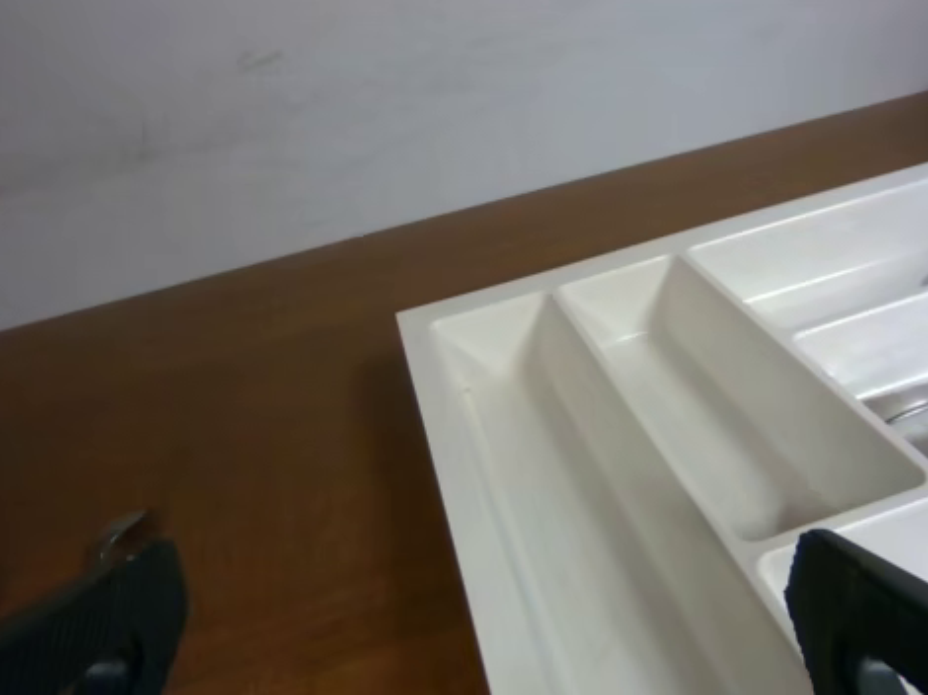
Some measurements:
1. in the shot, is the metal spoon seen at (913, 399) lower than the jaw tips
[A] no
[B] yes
A
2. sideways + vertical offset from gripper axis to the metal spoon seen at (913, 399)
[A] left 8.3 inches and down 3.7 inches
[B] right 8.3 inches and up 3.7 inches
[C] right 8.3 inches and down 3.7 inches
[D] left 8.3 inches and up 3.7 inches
C
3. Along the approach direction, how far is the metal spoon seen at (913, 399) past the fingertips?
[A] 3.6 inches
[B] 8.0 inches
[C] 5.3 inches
B
